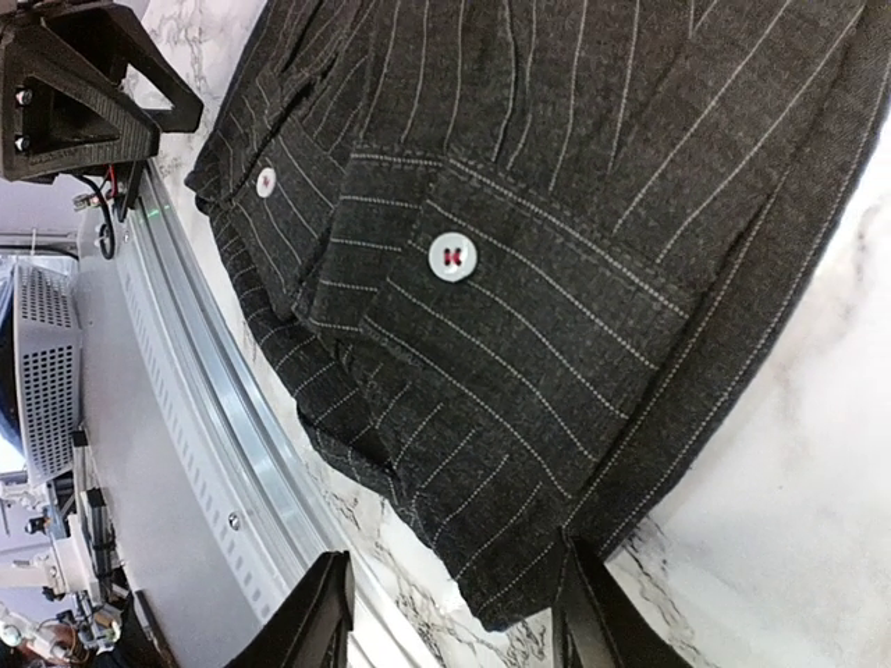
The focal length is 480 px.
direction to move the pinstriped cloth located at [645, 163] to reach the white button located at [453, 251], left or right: left
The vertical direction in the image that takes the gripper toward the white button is up.
